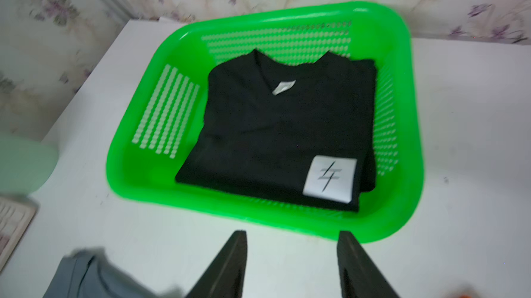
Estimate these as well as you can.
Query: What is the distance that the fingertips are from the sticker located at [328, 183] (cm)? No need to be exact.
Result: 12
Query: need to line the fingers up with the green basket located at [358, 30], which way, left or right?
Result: right
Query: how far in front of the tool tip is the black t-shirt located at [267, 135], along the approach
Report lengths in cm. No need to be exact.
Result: 20
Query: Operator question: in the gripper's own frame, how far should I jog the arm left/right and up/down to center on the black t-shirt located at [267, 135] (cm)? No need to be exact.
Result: 3 to the left, 5 down
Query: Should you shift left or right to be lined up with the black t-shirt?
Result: left
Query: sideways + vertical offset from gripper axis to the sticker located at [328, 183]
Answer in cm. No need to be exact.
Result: 4 to the right, 5 down
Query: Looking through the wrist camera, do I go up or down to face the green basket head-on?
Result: up
